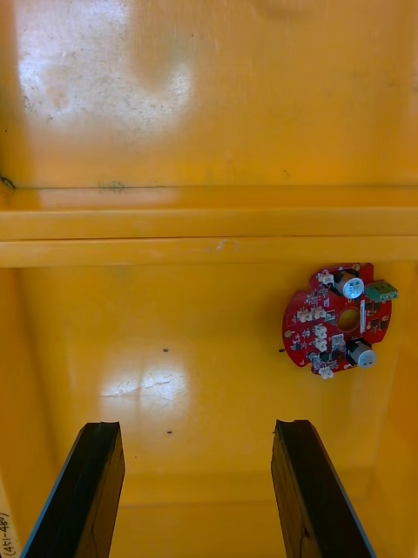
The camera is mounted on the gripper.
- Quick check: how far is point x=361, y=397 from the round red circuit board located at x=340, y=318, in inches? Round it.
- 3 inches
- Looking at this photo, is the round red circuit board located at x=340, y=318 or point x=184, y=503 farther from where the picture was taken?
- point x=184, y=503
- Point x=64, y=445 — depth, in inches? Round it.
- 12 inches
- From where this photo was taken, how far away is point x=352, y=324, in inches? Round it.
- 11 inches
- farther from camera: point x=258, y=14 or point x=361, y=397?
- point x=361, y=397
- So how far away from us is point x=140, y=132 in this picture, in inches? Round it.
- 9 inches
- How much distance lies between point x=184, y=503 and point x=258, y=14, point to point, in inches? Round it.
- 16 inches
- What's the depth of point x=119, y=139 in this frame, in inches? Round it.
- 9 inches
